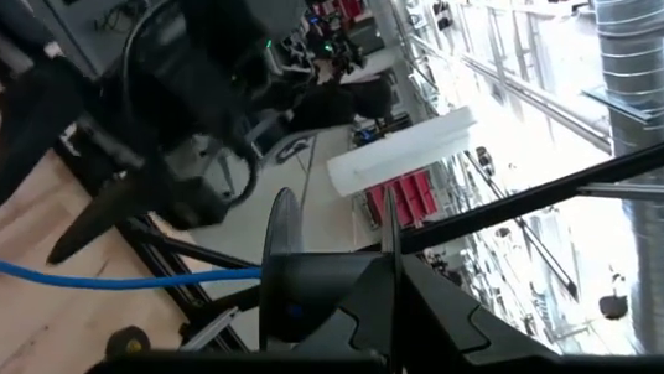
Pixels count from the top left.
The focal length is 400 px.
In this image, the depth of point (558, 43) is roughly 3.67 m.
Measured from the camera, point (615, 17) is 2.25 m away.
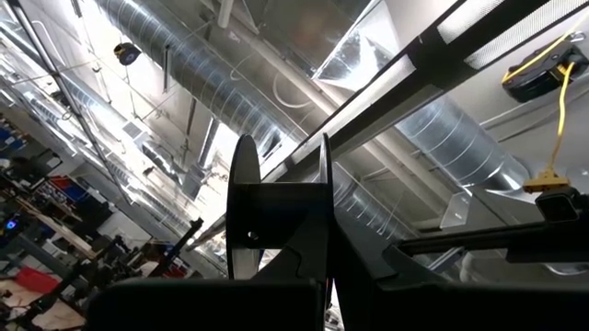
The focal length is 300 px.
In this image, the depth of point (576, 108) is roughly 1.35 m.
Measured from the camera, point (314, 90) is 2.40 m away.
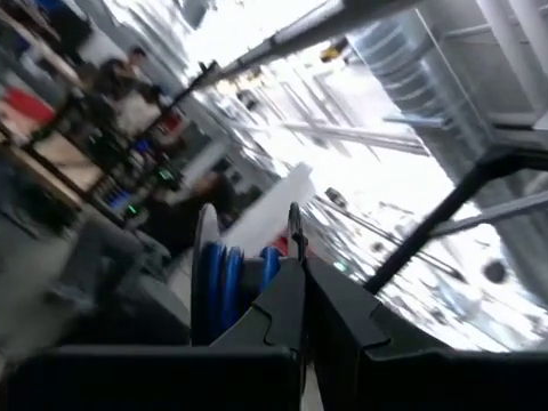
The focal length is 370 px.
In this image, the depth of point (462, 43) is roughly 2.50 m.
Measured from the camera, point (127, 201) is 2.81 m away.
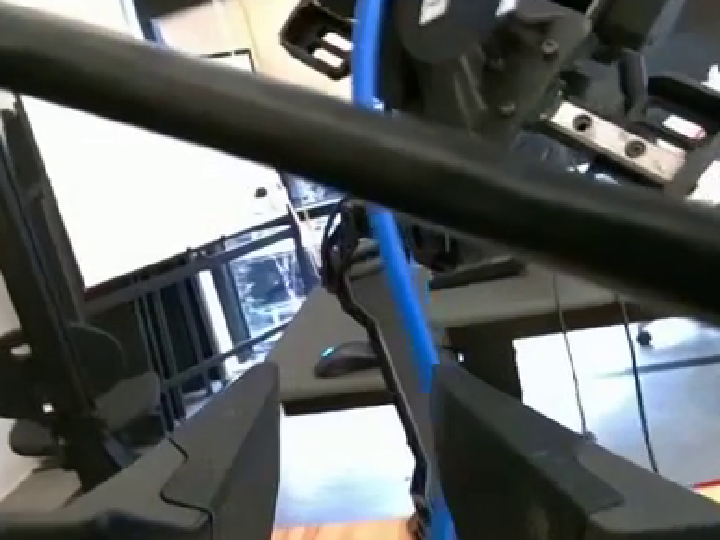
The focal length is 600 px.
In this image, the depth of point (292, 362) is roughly 1.04 m.
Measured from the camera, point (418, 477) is 0.60 m away.
